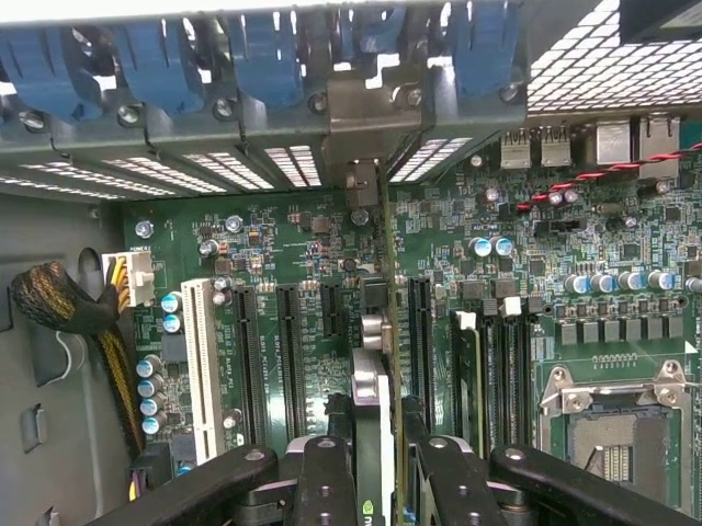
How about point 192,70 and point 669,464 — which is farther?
point 669,464

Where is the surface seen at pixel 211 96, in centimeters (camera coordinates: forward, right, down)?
(9.1, -2.9, -3.6)

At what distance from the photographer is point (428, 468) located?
9.6 centimetres

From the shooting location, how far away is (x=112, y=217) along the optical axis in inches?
7.93

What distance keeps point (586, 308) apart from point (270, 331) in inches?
6.01

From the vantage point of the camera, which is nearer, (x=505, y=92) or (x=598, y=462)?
(x=505, y=92)

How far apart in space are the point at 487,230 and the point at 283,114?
0.138 m

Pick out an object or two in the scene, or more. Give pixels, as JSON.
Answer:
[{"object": "gpu", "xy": [373, 362]}]

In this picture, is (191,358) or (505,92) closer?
(505,92)

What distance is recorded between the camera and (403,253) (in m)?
0.204

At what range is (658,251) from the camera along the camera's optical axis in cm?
20.7

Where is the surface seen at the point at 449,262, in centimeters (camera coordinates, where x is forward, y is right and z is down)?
(20.5, 4.7, -0.3)

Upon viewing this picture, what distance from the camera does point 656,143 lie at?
175 millimetres

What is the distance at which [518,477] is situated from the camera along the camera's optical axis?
0.095m

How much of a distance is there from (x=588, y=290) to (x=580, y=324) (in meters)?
0.017

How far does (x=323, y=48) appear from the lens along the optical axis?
0.089m

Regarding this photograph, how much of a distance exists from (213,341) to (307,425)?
0.199 ft

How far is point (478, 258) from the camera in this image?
205 mm
